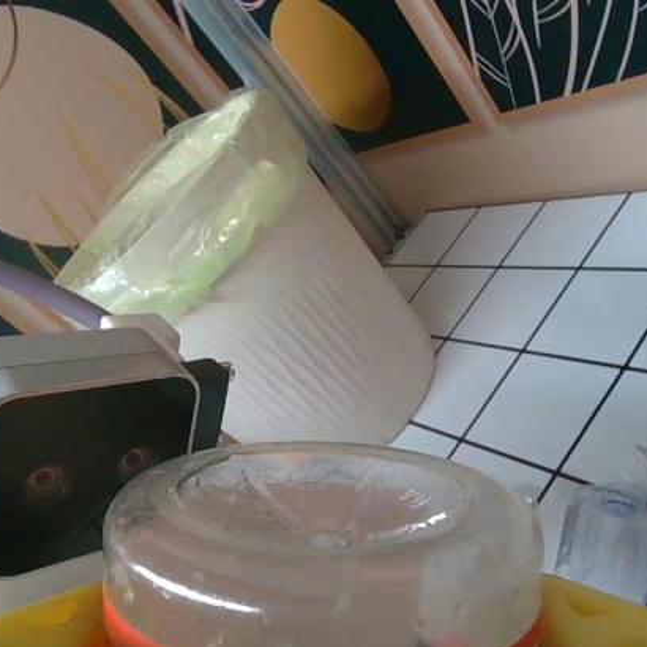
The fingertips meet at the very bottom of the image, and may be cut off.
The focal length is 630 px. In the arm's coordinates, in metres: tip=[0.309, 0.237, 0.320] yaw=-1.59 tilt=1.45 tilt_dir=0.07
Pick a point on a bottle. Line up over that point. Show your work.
Bottle: at (321, 600)
Spot straight below the gripper: (317, 615)
Gap right in the picture ≈ 0.017 m
Gap up in the picture ≈ -0.019 m (measured parallel to the ground, though from here the point appears above the landing spot)
Picture right, in the arm's axes = (cos(yaw), sin(yaw)) = (cos(-1.59), sin(-1.59)) = (-0.019, -1.000)
Picture up, in the arm's axes = (-sin(yaw), cos(yaw)) = (1.000, -0.019)
Move = gap right * picture right + gap up * picture up = 0.017 * (-0.019, -1.000) + (-0.019) * (1.000, -0.019) = (-0.019, -0.017) m
Goal = tip + move = (0.309, 0.237) + (-0.019, -0.017) = (0.290, 0.220) m
Distance to move = sqrt((-0.019)^2 + (-0.017)^2) = 0.025 m
Lined up already (within 0.02 m)? 0.025 >= 0.02, so no
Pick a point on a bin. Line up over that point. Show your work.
Bin: at (273, 314)
Spot straight below the gripper: (317, 615)
Gap right in the picture ≈ -0.119 m
Gap up in the picture ≈ 0.380 m
Picture right, in the arm's axes = (cos(yaw), sin(yaw)) = (cos(-1.59), sin(-1.59)) = (-0.019, -1.000)
Picture up, in the arm's axes = (-sin(yaw), cos(yaw)) = (1.000, -0.019)
Move = gap right * picture right + gap up * picture up = -0.119 * (-0.019, -1.000) + 0.380 * (1.000, -0.019) = (0.382, 0.112) m
Goal = tip + move = (0.309, 0.237) + (0.382, 0.112) = (0.691, 0.349) m
Distance to move = sqrt(0.382^2 + 0.112^2) = 0.398 m
Lined up already (within 0.02 m)? 0.398 >= 0.02, so no
